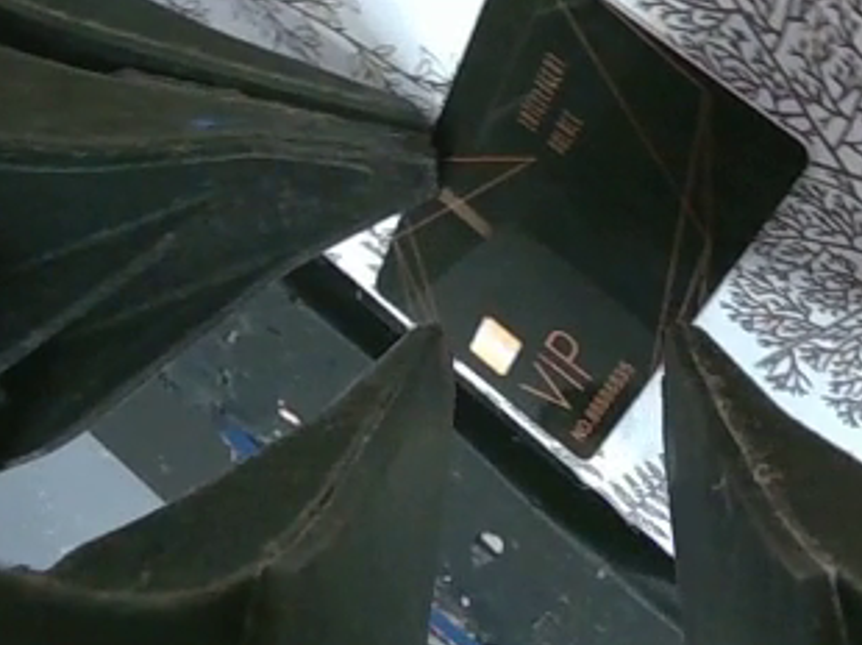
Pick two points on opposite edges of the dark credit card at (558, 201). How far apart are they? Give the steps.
True size ≈ 5.3 cm
Opposite edges: (443, 116), (702, 308)
Apparent size = √((702 - 443)² + (308 - 116)²) = 322 px
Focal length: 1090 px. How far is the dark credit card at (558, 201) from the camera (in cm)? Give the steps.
Depth = focal length · true size / apparent size = 1090 · 5.3 / 322 = 17.9 cm
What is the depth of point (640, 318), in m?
0.180
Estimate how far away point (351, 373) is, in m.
0.243
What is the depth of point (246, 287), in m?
0.171
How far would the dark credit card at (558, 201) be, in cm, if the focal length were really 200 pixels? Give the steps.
Depth = focal length · true size / apparent size = 200 · 5.3 / 322 = 3.3 cm
